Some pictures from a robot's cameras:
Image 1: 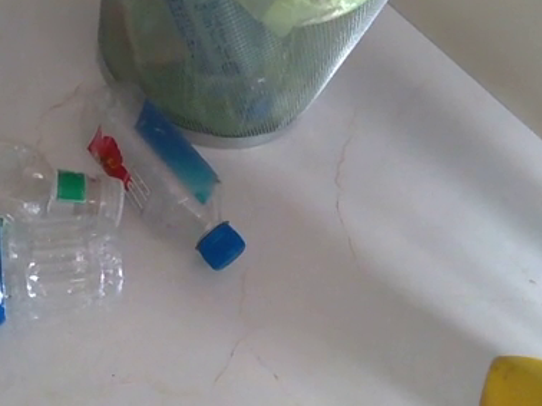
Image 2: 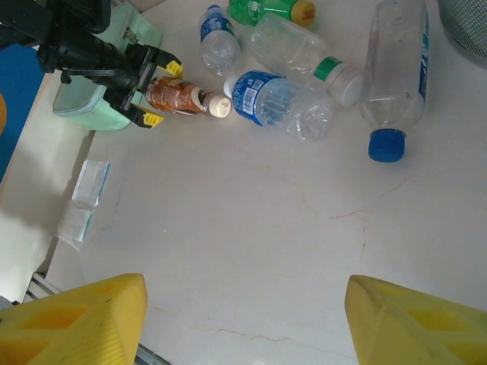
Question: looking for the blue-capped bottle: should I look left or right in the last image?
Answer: right

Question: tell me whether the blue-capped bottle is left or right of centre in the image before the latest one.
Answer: left

